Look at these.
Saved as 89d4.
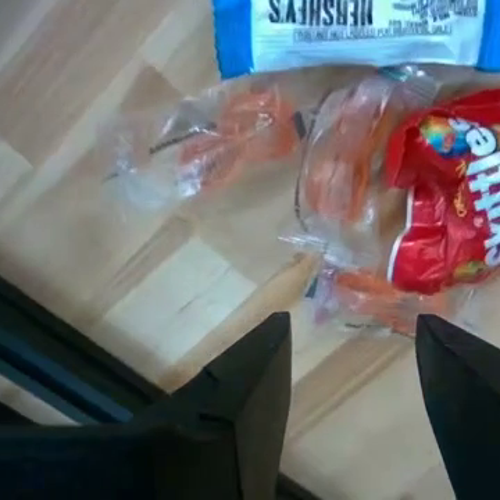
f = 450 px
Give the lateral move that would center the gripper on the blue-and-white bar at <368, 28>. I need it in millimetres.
Right by 5 mm.
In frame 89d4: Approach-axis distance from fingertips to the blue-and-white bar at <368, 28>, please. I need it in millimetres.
48 mm.
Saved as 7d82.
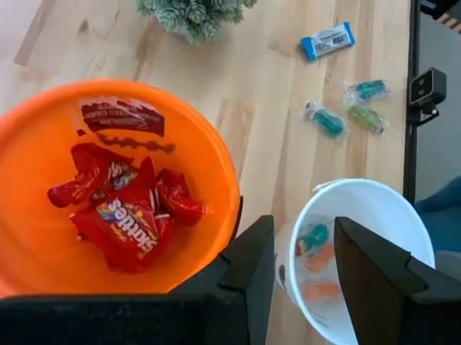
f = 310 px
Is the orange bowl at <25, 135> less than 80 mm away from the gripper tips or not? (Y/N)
N.
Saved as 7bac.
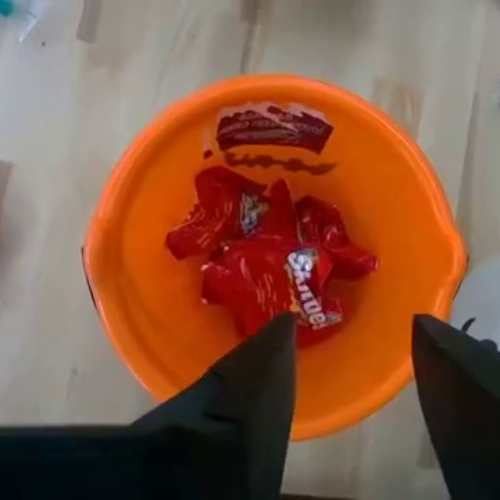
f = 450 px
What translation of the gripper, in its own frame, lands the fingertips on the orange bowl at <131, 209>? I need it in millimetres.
Left by 93 mm, up by 6 mm and forward by 99 mm.
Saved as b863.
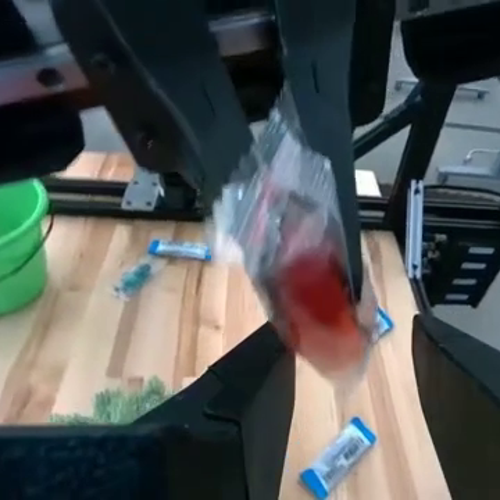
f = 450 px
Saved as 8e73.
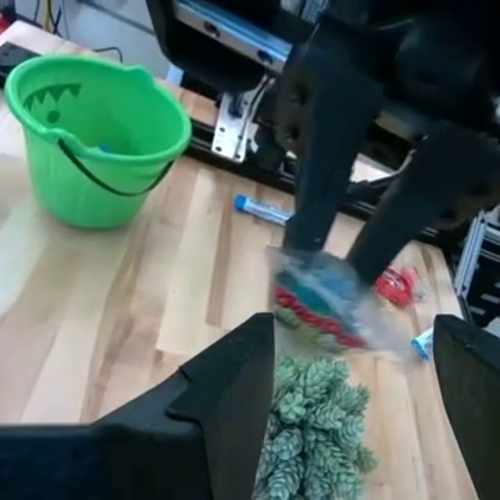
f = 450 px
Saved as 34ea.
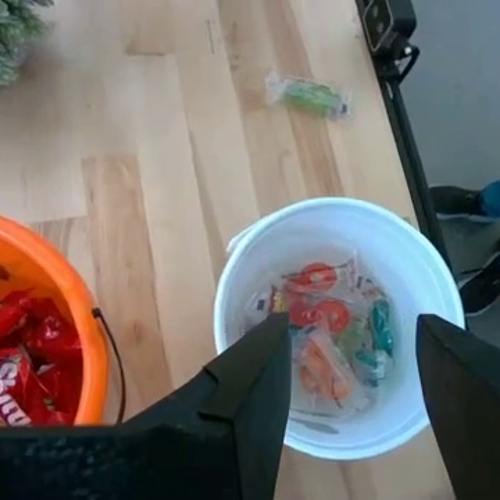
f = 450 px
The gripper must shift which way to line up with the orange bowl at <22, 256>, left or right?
Left.
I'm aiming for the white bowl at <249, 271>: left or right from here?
Left.
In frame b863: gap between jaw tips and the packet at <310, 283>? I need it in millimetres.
35 mm.
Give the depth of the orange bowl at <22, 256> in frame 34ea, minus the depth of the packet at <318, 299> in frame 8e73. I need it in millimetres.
93 mm.
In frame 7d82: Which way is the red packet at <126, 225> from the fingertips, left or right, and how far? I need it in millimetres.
Left by 145 mm.
